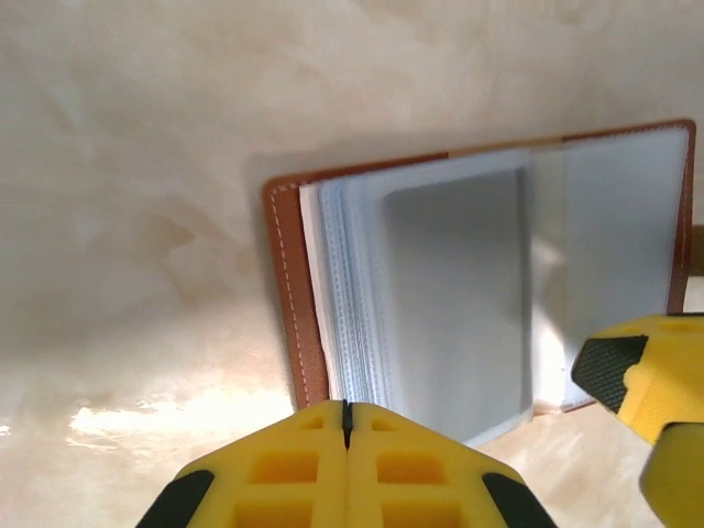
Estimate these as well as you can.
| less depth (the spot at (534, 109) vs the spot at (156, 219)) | the spot at (156, 219) |
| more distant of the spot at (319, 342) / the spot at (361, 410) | the spot at (319, 342) |
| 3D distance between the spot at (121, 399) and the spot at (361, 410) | 3 in |
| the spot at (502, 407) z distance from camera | 6 in |
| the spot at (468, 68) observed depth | 5 in |
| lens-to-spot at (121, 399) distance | 4 in |
